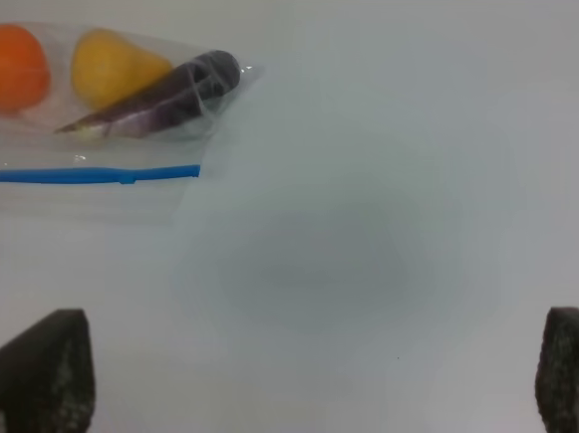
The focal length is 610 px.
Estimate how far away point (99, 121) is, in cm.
51.7
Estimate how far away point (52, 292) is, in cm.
45.0
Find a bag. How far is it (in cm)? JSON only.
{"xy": [82, 105], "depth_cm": 55.3}
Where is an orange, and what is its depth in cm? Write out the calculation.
Pixel: (13, 70)
Edge pixels: (13, 25), (13, 111)
Span in the image = 111 - 25 = 86 px
True span ≈ 7.6 cm
Depth = focal length × true span / span in the image = 610 × 7.6 / 86 = 53.9 cm
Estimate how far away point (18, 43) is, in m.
0.532
